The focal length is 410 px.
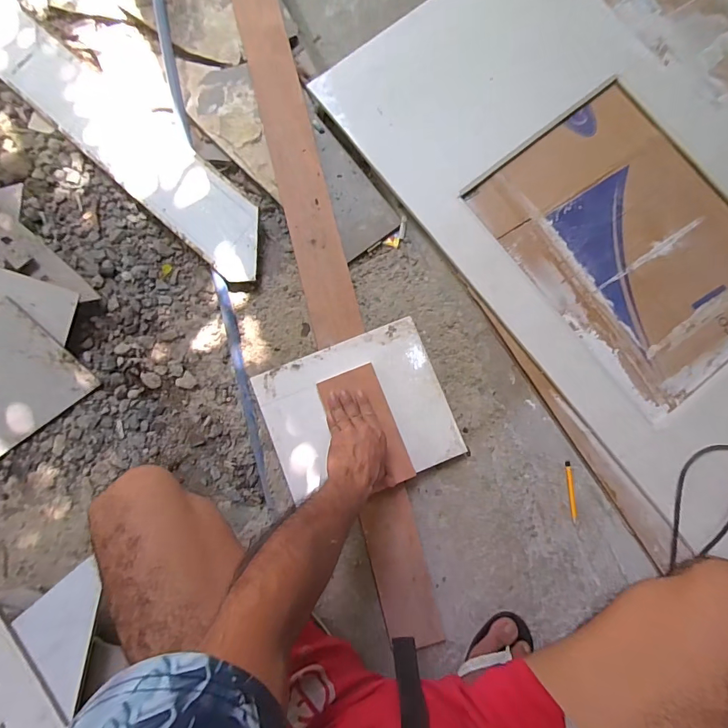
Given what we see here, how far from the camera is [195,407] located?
29.34 inches

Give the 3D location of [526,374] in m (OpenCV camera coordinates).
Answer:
(0.291, 0.019, 0.726)

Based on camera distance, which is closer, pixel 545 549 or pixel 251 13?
pixel 545 549

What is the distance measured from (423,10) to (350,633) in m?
1.077

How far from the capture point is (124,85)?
79.2 cm

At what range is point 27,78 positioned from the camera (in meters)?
0.805

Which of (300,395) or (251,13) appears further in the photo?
(251,13)

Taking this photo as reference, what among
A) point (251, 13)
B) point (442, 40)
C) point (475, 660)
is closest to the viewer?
point (475, 660)

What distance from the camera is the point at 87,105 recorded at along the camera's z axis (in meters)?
0.792

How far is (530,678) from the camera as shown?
43.9 centimetres

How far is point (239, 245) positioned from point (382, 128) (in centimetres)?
34.2

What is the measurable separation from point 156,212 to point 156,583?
2.089 feet

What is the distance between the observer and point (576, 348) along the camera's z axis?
0.717 metres

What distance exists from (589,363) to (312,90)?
720mm

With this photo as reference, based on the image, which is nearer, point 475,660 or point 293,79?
point 475,660

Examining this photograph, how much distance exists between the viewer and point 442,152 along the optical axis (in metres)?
0.734

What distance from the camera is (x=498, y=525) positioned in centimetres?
69.3

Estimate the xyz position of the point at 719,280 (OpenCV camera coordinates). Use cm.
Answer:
(64.5, -15.2, 73.3)

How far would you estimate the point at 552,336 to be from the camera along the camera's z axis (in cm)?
71.8

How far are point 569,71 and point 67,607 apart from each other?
123.0 cm

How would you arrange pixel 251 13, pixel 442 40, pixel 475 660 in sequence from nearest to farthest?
pixel 475 660, pixel 442 40, pixel 251 13

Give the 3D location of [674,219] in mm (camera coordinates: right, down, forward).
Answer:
(569, -266, 739)

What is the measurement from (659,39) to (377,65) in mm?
551
